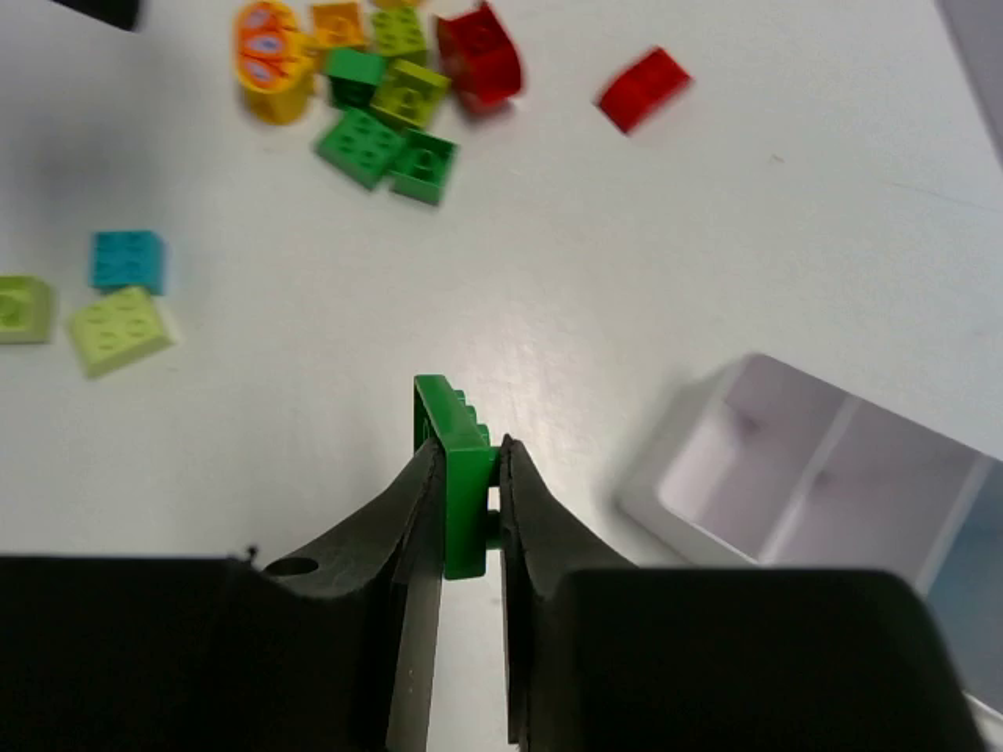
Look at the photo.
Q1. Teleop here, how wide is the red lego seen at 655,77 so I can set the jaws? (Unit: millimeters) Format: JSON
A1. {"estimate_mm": 32}

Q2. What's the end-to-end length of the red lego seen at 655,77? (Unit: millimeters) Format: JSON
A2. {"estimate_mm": 53}

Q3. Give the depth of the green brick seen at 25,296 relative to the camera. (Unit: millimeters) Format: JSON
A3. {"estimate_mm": 340}

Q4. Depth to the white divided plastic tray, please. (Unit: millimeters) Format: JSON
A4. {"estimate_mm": 333}

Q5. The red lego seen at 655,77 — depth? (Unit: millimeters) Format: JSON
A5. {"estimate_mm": 396}

